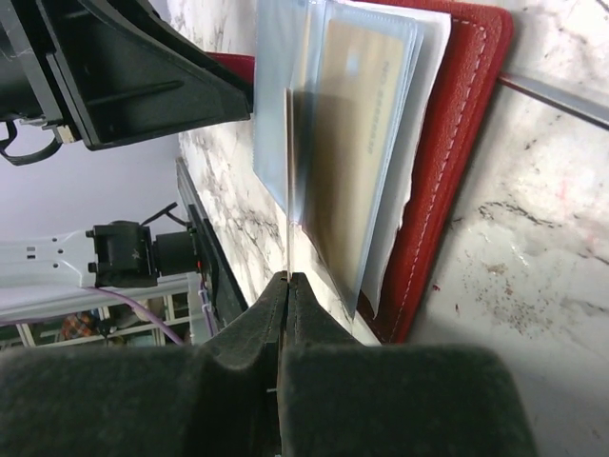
Question: How much distance separates the camera from the point at column 350, row 252? Round it.
Answer: about 0.13 meters

Question: Check if the point at column 65, row 334 is closer to camera than the point at column 260, row 130.
Answer: no

Question: what is the distance from camera to the point at column 235, row 209 minus the distance to the point at column 410, row 60
Round it.
Answer: about 0.25 meters

Question: What's the z-distance of the point at column 240, row 184 from the camera? Round it.
Answer: about 0.31 meters

Question: What's the distance to the point at column 345, row 29 from the camera position? Round it.
Answer: about 0.12 meters

